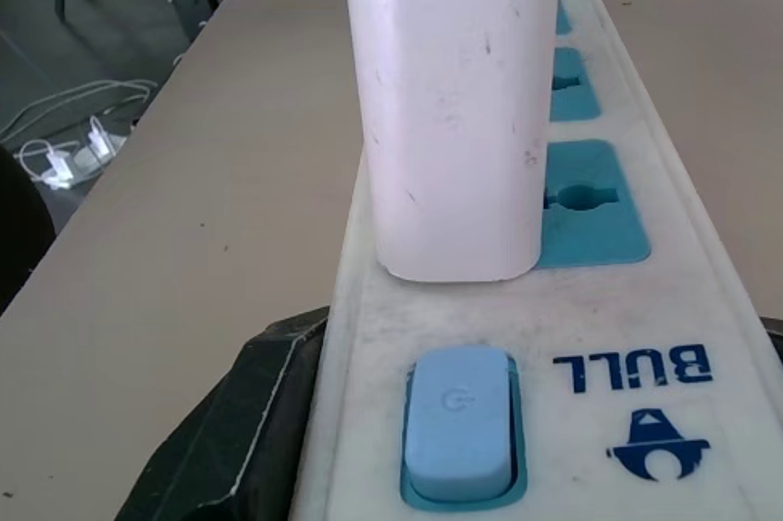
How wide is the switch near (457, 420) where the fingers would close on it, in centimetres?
1.1
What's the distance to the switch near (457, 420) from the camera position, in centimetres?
6.7
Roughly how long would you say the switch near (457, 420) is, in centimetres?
1.7
